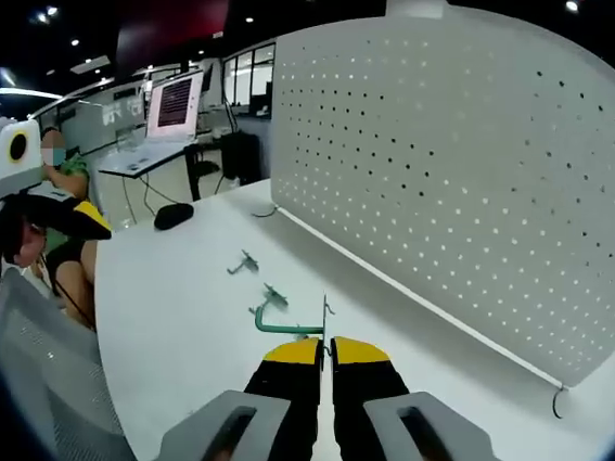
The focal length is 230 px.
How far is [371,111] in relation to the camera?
255 millimetres

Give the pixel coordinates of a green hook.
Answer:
(291, 329)

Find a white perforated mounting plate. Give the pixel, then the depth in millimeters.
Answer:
[486,180], 179 millimeters

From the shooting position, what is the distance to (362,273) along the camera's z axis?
13.73 inches

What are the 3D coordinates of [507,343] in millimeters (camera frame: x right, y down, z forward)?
(268, 156, 194)

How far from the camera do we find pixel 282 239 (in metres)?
0.420

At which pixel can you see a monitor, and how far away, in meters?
(179,104), 0.595 meters

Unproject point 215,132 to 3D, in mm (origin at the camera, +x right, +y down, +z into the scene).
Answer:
(-1889, -1952, 4068)

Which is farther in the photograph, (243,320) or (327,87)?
(327,87)

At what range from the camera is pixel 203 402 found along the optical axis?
17.0cm

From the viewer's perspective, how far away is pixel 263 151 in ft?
8.075

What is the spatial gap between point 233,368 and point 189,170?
79.8cm

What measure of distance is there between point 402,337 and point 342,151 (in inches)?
10.64

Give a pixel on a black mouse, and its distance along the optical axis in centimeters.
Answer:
[175,215], 43.7 centimeters

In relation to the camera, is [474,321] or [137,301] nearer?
[474,321]

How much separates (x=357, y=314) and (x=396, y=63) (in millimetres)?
321

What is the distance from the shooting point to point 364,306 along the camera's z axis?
0.295m

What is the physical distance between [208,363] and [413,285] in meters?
0.290

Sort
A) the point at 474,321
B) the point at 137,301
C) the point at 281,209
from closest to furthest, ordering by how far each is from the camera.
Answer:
the point at 474,321 < the point at 137,301 < the point at 281,209

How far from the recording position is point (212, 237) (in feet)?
1.363

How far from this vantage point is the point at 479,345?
221mm
